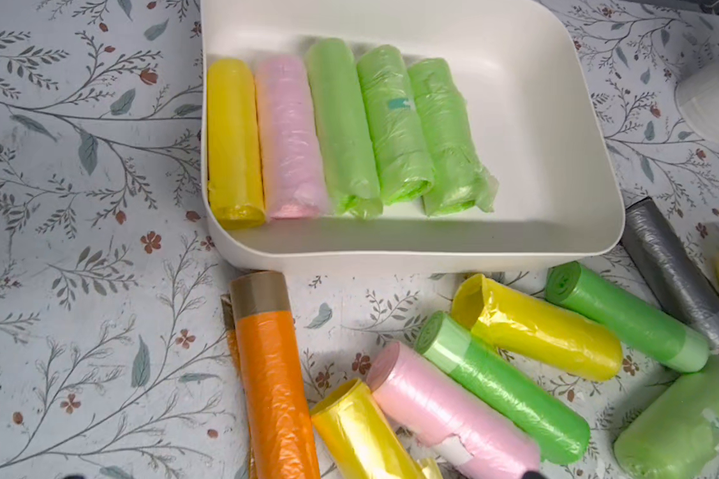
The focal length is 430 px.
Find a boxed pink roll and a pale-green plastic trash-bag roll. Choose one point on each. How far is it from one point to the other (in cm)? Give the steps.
Boxed pink roll: pixel (292, 164), depth ≈ 33.9 cm
Pale-green plastic trash-bag roll: pixel (466, 187), depth ≈ 37.2 cm
Difference in the image plane ≈ 15.1 cm
Depth difference = 37.2 − 33.9 = 3.3 cm
Distance = √(difference in the image plane² + depth difference²) = √(15.1² + 3.3²) = 15.5 cm
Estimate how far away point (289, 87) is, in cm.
36.1
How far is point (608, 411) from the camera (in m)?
0.396
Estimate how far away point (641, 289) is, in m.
0.449
